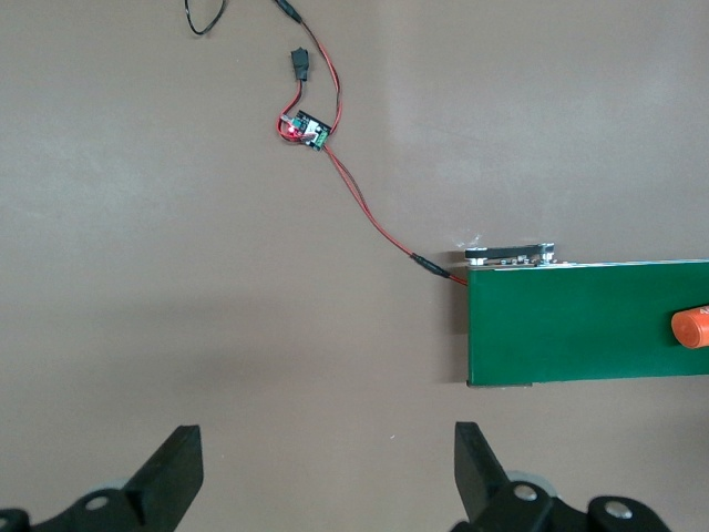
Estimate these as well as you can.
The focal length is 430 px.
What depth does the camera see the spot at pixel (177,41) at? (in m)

Depth: 0.554 m.

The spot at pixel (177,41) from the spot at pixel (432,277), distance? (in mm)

It's about 460 mm.

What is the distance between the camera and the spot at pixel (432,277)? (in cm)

Roughly 60.0 cm from the viewpoint.

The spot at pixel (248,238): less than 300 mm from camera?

no

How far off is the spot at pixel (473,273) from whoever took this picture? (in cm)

That's 53.2 cm.

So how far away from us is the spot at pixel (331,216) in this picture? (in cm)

I'd say 58.8 cm.

